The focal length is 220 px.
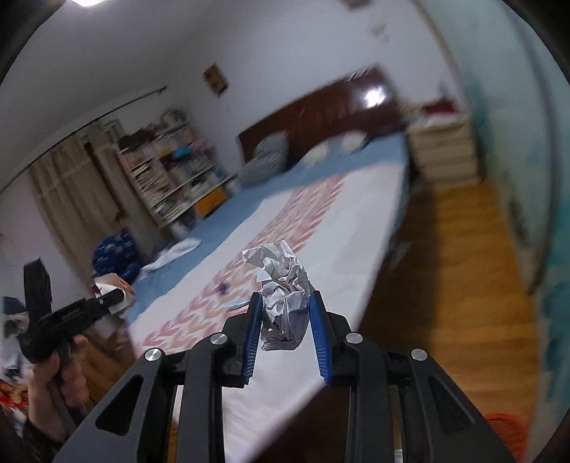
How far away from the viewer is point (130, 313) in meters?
0.942

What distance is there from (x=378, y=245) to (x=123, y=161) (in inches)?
107.12

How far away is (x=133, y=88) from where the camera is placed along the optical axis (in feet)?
6.583

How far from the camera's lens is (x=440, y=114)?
3.681ft

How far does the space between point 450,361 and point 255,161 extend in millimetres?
2196

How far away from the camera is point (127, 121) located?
2054mm

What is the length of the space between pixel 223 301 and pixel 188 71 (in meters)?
3.170

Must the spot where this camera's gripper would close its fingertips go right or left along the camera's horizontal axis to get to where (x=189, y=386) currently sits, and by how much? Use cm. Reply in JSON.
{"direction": "left", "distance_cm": 3.3}

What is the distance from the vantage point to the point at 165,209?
91.09 inches

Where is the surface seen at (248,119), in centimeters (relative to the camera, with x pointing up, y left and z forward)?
(148.7, 44.2, 228.1)

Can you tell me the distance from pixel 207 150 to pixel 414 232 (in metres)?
2.826

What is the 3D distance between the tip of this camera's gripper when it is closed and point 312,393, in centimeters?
24.8

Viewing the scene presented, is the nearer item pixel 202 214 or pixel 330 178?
pixel 330 178

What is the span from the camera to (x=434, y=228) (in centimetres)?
110.8

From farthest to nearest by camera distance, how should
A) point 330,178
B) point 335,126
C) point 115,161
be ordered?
point 115,161 > point 335,126 > point 330,178

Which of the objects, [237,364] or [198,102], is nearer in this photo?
[237,364]

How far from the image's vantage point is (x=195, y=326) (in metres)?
0.580

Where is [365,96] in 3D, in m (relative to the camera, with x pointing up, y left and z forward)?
(1.241, -0.670, 1.444)

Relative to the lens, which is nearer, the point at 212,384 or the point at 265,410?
the point at 212,384

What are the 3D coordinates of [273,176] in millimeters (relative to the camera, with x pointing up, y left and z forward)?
(641, 110, 2019)

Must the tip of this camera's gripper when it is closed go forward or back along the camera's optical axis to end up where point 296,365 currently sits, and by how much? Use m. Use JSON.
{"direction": "forward", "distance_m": 0.202}

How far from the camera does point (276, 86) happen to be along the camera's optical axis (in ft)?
6.104

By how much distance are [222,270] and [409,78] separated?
1.986 metres

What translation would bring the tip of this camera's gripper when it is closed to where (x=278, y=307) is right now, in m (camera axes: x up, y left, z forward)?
(-0.002, 0.005, 0.001)

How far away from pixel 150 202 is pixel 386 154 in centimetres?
242.0

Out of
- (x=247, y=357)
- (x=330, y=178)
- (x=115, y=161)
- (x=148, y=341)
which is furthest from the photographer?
(x=115, y=161)

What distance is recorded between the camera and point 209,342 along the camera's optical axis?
81 millimetres
